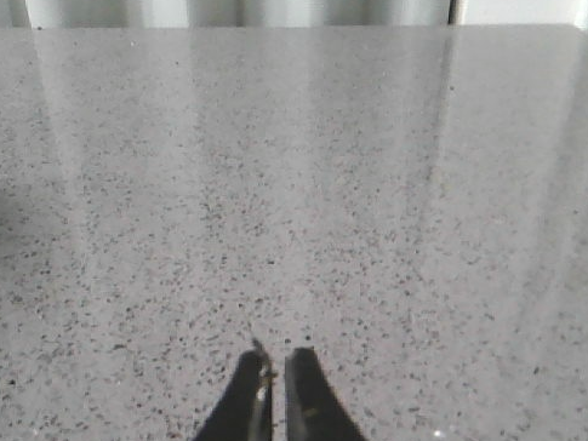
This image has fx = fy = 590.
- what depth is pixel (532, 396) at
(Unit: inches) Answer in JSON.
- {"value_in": 7.6}
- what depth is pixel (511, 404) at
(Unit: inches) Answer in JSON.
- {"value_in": 7.5}
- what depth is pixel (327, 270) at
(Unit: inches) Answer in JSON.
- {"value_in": 9.9}
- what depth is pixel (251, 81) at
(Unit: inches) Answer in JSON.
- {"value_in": 18.5}
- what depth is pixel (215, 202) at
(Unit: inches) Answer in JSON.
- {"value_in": 11.8}
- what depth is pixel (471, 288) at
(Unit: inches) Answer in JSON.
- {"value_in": 9.5}
